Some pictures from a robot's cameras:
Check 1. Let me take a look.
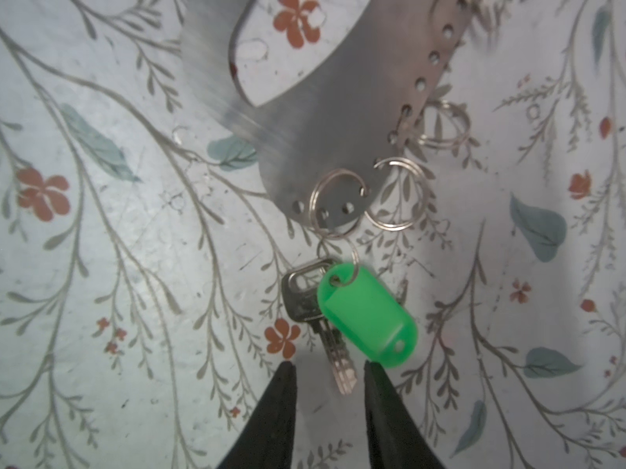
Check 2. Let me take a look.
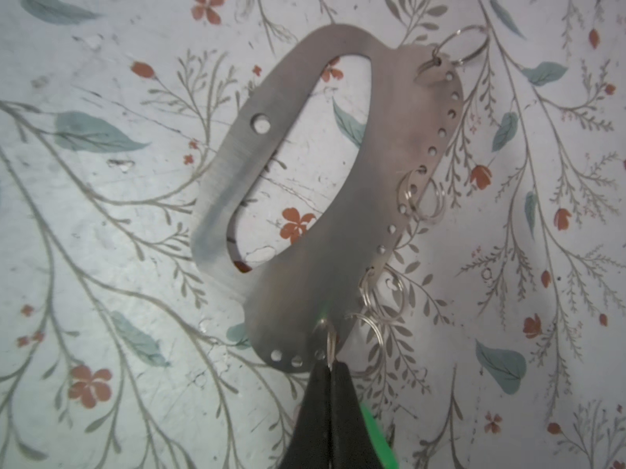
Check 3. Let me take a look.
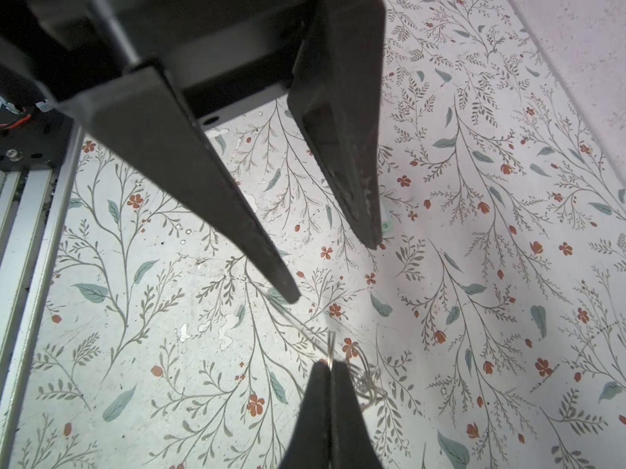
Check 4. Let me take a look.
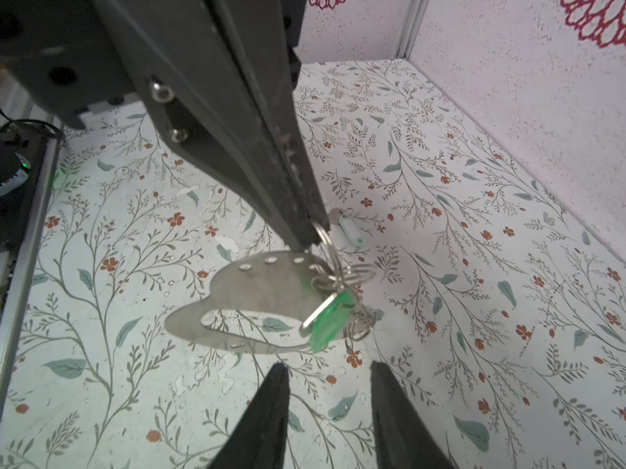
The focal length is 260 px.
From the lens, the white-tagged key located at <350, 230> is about 34 cm away.
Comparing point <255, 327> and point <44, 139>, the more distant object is point <44, 139>.
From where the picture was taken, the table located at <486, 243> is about 35 cm away.
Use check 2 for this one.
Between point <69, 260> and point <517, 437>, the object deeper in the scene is point <517, 437>.
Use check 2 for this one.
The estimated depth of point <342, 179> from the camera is 12 cm.
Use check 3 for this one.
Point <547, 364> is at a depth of 26 cm.
